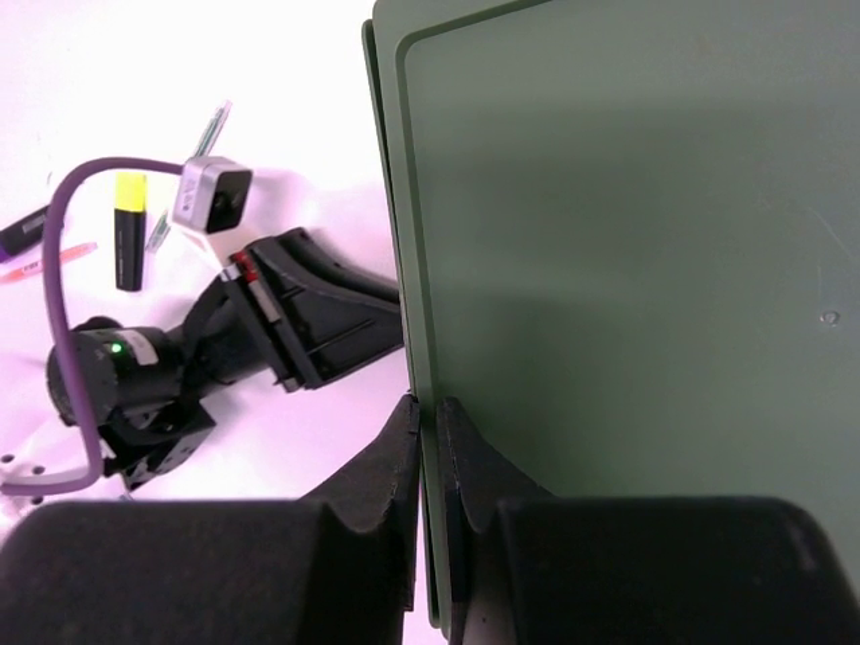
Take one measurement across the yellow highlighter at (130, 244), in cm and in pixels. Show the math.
Actual size: about 10.4 cm
Opposite edges: (130, 172), (130, 290)
Size in the image = 290 - 172 = 118 px
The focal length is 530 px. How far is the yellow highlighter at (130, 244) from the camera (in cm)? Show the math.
Depth = focal length * actual size / size in the image = 530 * 10.4 / 118 = 46.7 cm
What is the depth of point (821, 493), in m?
0.132
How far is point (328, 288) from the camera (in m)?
0.329
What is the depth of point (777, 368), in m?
0.131
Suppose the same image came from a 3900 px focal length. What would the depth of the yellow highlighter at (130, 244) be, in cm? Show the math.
Depth = focal length * actual size / size in the image = 3900 * 10.4 / 118 = 343.7 cm
